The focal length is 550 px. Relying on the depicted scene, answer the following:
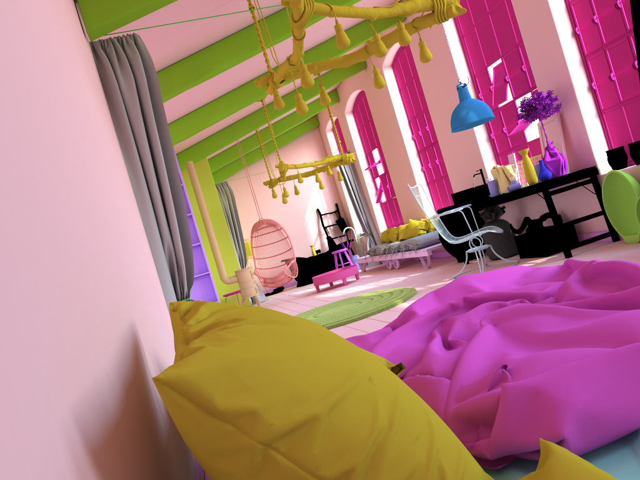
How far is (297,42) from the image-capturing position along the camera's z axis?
13.7ft

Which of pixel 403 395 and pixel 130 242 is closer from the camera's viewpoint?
pixel 403 395

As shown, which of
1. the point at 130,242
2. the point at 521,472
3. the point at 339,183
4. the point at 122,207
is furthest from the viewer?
the point at 339,183

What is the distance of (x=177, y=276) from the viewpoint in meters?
3.99

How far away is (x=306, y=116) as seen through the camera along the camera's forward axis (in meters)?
12.4

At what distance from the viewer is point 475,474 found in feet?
3.52

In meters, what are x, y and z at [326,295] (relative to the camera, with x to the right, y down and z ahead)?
(0.11, 0.82, 9.16)

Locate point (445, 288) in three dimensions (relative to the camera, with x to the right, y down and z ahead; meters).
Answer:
(0.62, 0.21, 2.73)

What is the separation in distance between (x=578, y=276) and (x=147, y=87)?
317 cm

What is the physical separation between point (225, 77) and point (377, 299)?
137 inches

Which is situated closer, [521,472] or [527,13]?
[521,472]

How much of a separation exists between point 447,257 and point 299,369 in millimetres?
8781

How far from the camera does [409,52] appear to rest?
9347 millimetres

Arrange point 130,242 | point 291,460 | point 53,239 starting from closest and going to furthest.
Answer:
point 291,460 → point 53,239 → point 130,242

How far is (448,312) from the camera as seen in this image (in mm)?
2397

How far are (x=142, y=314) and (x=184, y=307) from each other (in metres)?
0.56

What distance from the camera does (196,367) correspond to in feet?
2.71

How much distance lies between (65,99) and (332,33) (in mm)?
7007

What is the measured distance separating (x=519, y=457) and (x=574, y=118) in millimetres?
5441

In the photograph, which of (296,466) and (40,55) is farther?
(40,55)

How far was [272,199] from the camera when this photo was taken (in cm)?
1434

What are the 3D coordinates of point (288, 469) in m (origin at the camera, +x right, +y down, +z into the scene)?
(-0.05, 0.36, 0.89)

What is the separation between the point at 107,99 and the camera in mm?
4036
